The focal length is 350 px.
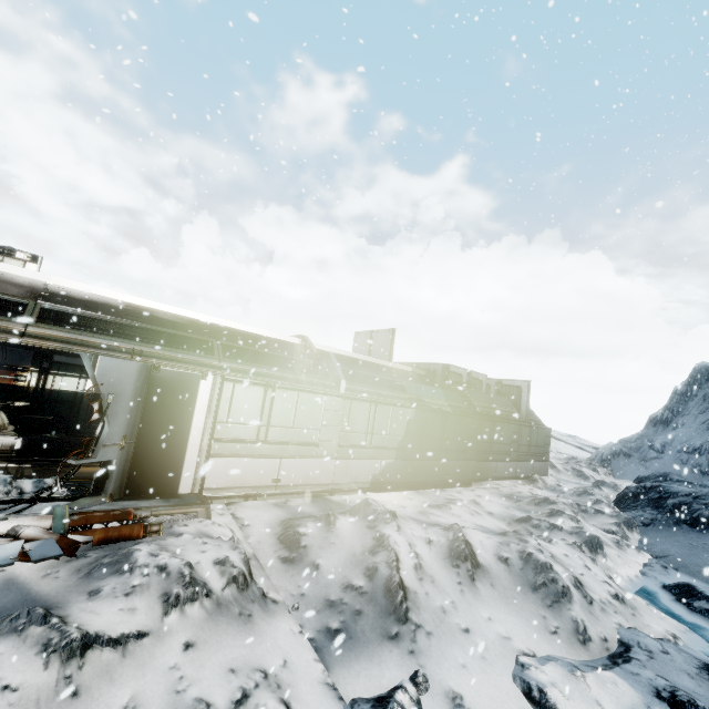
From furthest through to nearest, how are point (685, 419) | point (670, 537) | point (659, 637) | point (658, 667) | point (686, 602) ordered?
point (685, 419) > point (670, 537) > point (686, 602) > point (659, 637) > point (658, 667)

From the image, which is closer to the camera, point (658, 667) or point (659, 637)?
point (658, 667)

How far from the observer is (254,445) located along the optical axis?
8.73 m

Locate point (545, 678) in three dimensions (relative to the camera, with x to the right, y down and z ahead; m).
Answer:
(2.78, 4.71, 5.15)

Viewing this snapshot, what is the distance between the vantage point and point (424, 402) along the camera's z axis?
44.1ft

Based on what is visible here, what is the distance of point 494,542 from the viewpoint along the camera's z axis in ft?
27.6

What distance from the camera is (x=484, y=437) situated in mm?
15195

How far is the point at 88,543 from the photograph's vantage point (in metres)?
5.16

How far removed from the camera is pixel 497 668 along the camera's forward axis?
17.3ft

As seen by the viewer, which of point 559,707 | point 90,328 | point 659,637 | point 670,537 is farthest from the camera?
point 670,537

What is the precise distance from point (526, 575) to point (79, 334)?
10462 mm

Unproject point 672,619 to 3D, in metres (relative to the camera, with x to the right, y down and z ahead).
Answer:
(7.04, 5.87, 7.84)

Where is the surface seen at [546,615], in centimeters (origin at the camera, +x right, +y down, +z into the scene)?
(359, 487, 662)

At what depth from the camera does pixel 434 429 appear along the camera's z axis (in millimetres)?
13102

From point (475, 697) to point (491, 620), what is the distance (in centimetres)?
165

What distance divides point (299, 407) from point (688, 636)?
9.74m

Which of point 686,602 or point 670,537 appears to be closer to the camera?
point 686,602

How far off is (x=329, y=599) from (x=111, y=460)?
15.8 ft

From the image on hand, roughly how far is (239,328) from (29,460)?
6.84 m

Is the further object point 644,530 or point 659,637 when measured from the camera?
point 644,530

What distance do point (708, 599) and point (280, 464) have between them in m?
10.8

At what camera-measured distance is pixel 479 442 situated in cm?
1493

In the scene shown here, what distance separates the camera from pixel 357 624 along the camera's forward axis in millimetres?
5426
